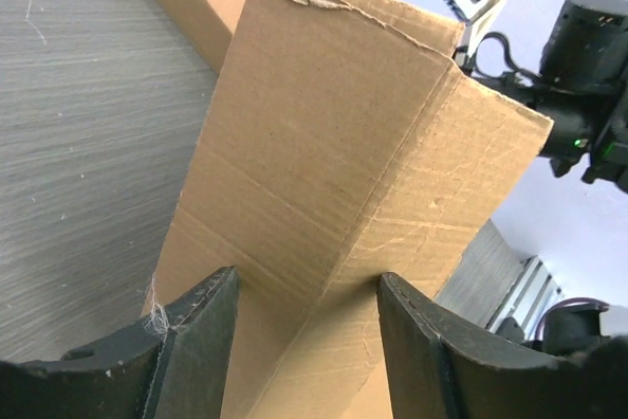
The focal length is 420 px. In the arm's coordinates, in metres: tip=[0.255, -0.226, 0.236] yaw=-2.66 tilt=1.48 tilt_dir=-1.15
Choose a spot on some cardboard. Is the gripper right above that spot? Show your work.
Cardboard: at (353, 161)
Where the gripper would land: (304, 274)
Gap right in the image ≈ -0.010 m (as if seen from straight overhead; perspective puts the point's pixel right of the landing spot)
Gap up in the image ≈ 0.019 m
Image right, in the arm's axes = (cos(yaw), sin(yaw)) = (cos(-2.66), sin(-2.66)) = (-0.886, -0.463)
Image up, in the arm's axes = (-sin(yaw), cos(yaw)) = (0.463, -0.886)
Move = gap right × image right + gap up × image up = -0.010 × (-0.886, -0.463) + 0.019 × (0.463, -0.886) = (0.018, -0.012) m
Goal = tip + move = (0.255, -0.226) + (0.018, -0.012) = (0.273, -0.238) m
Length of the move = √(0.018² + (-0.012)²) = 0.022 m
Lined up (within 0.02 m)? 0.022 ≥ 0.02, so no
